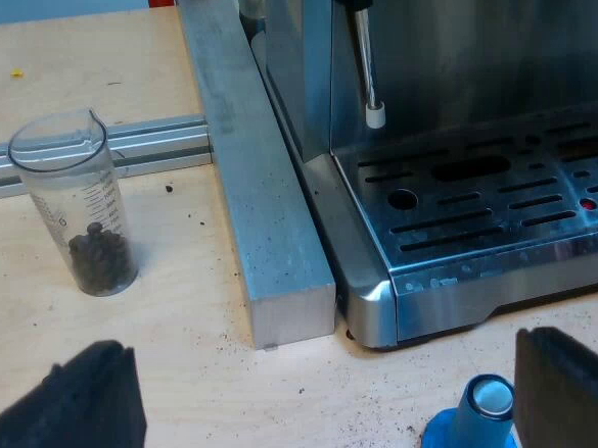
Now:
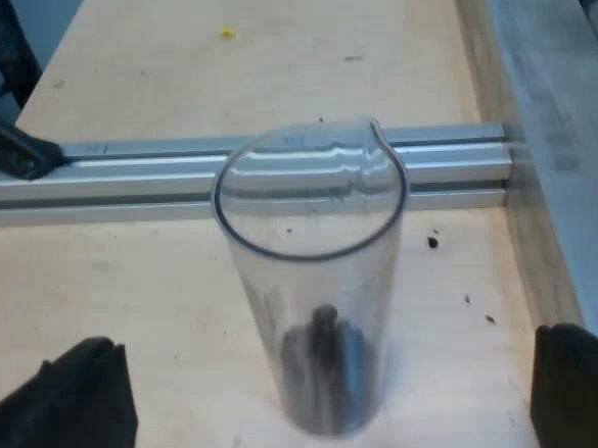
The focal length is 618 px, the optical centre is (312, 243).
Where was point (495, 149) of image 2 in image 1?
[199, 128]
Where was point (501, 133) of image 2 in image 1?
[201, 119]
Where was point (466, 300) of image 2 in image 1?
[189, 216]
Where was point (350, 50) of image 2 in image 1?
[111, 78]
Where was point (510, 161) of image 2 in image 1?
[206, 134]
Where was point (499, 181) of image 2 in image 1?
[204, 147]
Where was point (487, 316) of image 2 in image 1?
[200, 222]
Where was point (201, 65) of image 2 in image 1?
[0, 98]
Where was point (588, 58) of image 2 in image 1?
[246, 71]
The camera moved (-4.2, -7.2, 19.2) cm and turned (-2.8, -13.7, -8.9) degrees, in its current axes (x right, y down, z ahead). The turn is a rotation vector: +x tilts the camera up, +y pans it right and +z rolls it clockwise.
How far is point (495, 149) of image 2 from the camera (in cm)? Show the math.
Match in image 1: (199, 128)
Lens distortion: small
With the camera's turn undone = (199, 128) rotated by (2.8, 13.7, 8.9) degrees = (369, 93)
Parallax in x = 369 - 495 = -126 px
Pixels from centre = 369 - 312 = 57 px
Depth = (focal length * move right - pixels from centre * move ahead) / parallax = (618 * (-4.2) - 57 * 19.2) / (-126) = (-2595.6 - 1094.4) / (-126) = -3690 / (-126) = 29.3 cm
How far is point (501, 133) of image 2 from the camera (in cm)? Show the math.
Match in image 1: (201, 119)
Lens distortion: small
With the camera's turn undone = (201, 119) rotated by (2.8, 13.7, 8.9) degrees = (372, 84)
Parallax in x = 372 - 501 = -129 px
Pixels from centre = 372 - 312 = 60 px
Depth = (focal length * move right - pixels from centre * move ahead) / parallax = (618 * (-4.2) - 60 * 19.2) / (-129) = (-2595.6 - 1152) / (-129) = -3747.6 / (-129) = 29.1 cm
